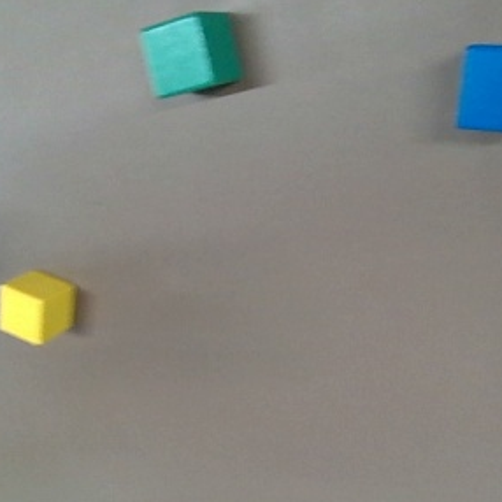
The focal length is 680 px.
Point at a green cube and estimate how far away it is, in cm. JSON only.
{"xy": [190, 51], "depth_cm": 47.5}
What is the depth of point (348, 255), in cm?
53.6
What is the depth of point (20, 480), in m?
0.809
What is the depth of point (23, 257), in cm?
67.6
